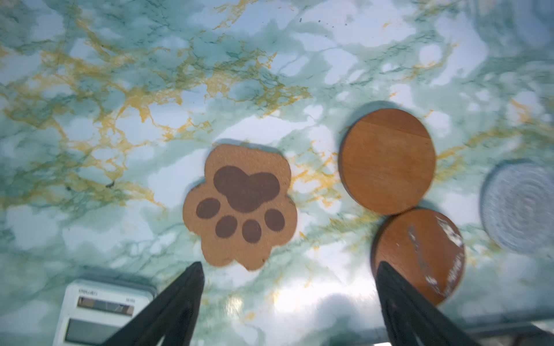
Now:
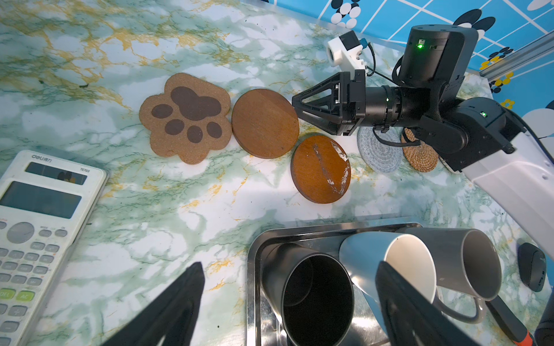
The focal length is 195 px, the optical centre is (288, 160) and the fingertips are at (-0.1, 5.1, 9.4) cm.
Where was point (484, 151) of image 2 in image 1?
out of view
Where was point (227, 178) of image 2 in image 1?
[286, 281]
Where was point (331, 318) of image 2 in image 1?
out of view
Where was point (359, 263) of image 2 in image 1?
out of view
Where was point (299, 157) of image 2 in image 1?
[385, 247]
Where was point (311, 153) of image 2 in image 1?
[404, 241]
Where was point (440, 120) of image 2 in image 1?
out of view
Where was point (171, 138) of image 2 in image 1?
[225, 242]
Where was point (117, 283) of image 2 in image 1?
out of view
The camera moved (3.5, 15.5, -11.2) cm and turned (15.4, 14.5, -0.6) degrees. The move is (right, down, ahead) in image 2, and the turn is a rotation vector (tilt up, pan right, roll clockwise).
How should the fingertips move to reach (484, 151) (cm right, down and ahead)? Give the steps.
Same point in image 1: out of view, so can't triangulate
Depth ≈ 22.1 cm
Right of the camera = (x - centre x) · depth / focal length = (484 - 288) · 22.1 / 195 = 22.2 cm
Down from the camera = (y - centre y) · depth / focal length = (151 - 160) · 22.1 / 195 = -1.0 cm
From the fingertips = (right, down, depth) - fingertips = (22.2, -1.0, 22.1) - (-0.1, 5.1, 9.4) = (22.3, -6.1, 12.7) cm
Between the fingers? no
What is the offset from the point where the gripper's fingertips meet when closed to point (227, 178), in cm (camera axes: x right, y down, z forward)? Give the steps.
Same point in image 1: (286, 281)
Lens distortion: small
Corrected for the turn = (286, 281) rotated by (-15.4, -14.5, 0.6) degrees = (226, 379)
Shift in y = 379 - 178 = 201 px
Pixels from centre = 379 - 160 = 219 px
Depth = (focal length · move down - pixels from centre · move ahead) / shift = (195 · 15.5 - 219 · (-11.2)) / 201 = (3022.5 - (-2452.8)) / 201 = 5475.3 / 201 = 27.2 cm
Right of the camera ≈ -8.7 cm
Down from the camera ≈ 2.3 cm
From the fingertips = (right, down, depth) - fingertips = (-8.7, 2.3, 27.2) - (-0.1, 5.1, 9.4) = (-8.6, -2.8, 17.8) cm
Between the fingers? no
